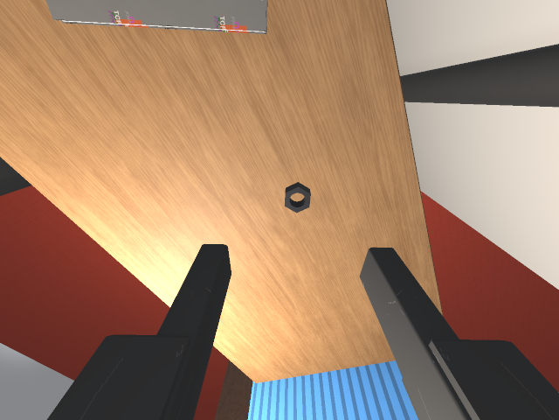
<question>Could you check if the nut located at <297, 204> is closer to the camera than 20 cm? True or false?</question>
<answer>false</answer>
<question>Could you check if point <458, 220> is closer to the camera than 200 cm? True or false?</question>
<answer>true</answer>
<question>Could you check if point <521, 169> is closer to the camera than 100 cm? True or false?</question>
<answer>true</answer>
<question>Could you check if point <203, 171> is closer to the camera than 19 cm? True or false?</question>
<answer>false</answer>
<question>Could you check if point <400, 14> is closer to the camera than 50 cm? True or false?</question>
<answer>false</answer>
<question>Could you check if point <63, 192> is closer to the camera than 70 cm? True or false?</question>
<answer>true</answer>
